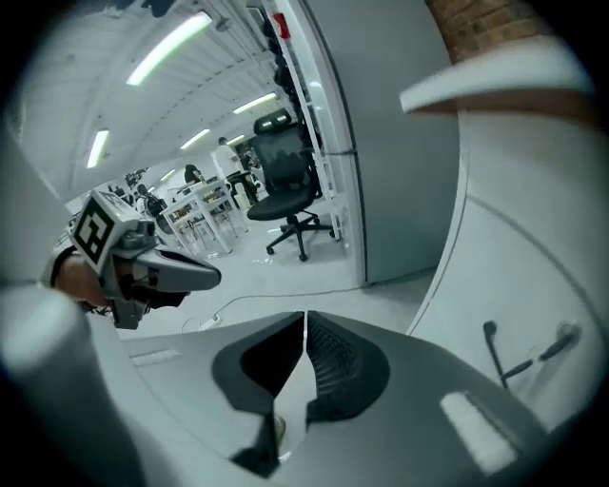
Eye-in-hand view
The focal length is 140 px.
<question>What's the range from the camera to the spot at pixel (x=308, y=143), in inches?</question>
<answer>39.9 in.</answer>
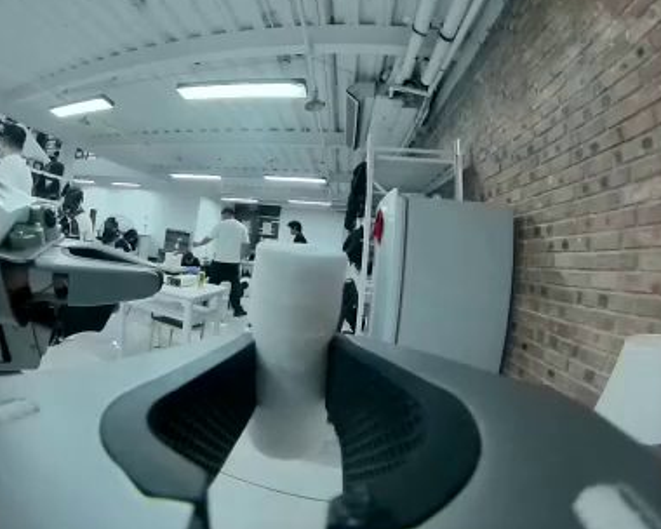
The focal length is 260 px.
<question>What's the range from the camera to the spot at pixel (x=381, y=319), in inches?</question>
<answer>45.9 in.</answer>
